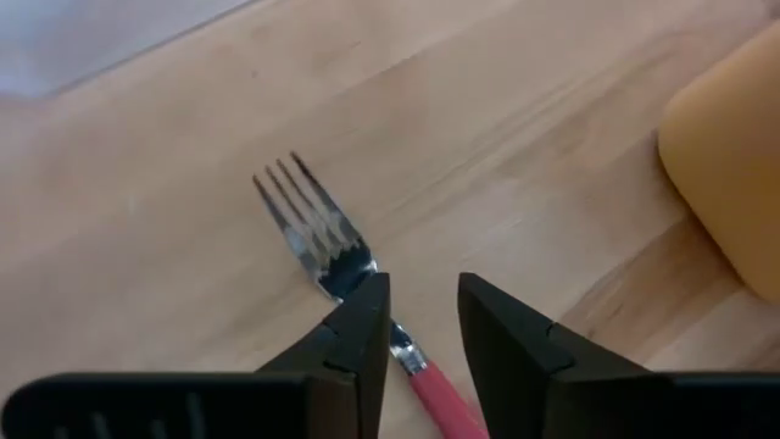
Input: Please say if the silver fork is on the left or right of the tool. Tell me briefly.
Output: Horizontally, the silver fork is offset from the gripper to the left.
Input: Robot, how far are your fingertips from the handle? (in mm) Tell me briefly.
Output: The gap between the jaw tips and the handle is about 73 mm.
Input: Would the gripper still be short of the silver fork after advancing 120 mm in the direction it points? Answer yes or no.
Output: No.
